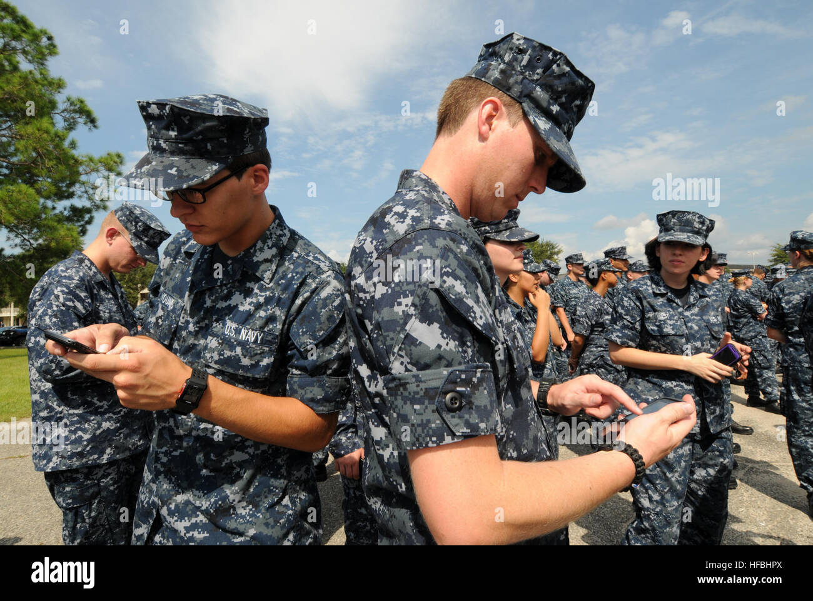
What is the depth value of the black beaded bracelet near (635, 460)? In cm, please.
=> I'd estimate 60.3 cm.
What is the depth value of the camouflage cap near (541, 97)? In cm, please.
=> I'd estimate 65.1 cm.
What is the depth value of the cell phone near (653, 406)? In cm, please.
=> I'd estimate 71.3 cm.
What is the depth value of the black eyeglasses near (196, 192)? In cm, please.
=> I'd estimate 80.2 cm.
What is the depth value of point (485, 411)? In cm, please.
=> I'd estimate 51.6 cm.
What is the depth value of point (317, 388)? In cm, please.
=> I'd estimate 80.9 cm.
